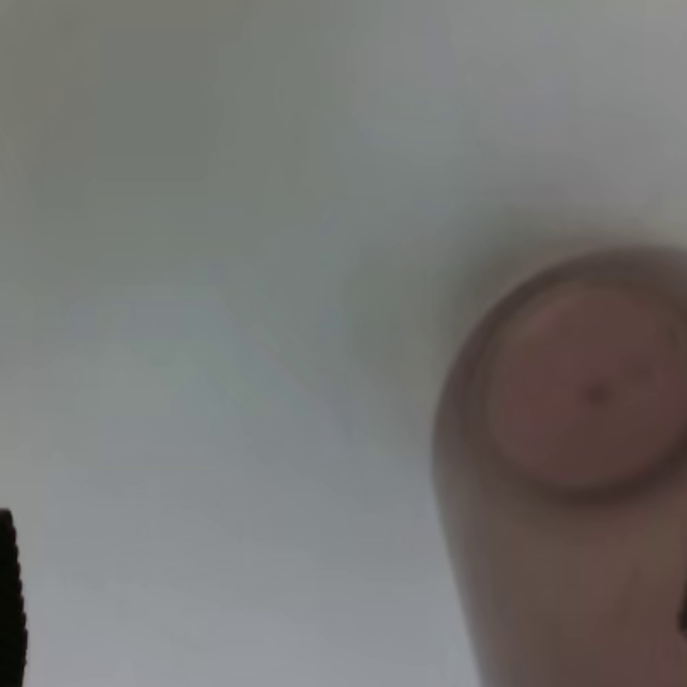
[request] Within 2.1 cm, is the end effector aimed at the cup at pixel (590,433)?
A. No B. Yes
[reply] A.
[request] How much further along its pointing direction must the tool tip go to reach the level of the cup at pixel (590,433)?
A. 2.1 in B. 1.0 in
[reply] A.
